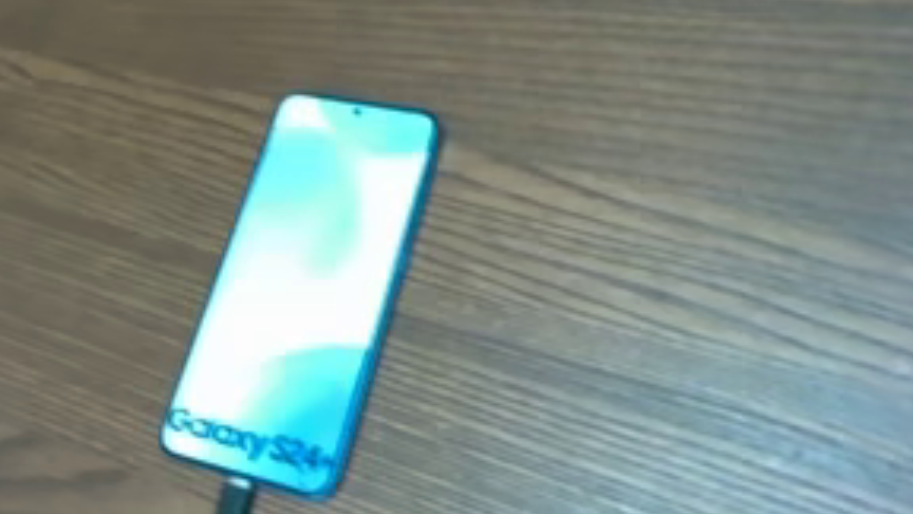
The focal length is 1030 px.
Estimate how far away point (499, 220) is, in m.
0.409
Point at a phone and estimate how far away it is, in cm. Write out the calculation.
Position in the image: (293, 325)
Edges: (244, 475), (359, 102)
Apparent span = sqrt((359 - 244)^2 + (475 - 102)^2) = 390 px
Actual span ≈ 15.6 cm
Depth = focal length * actual span / apparent span = 1030 * 15.6 / 390 = 41.2 cm
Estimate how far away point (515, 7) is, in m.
0.450
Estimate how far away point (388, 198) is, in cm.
41.8
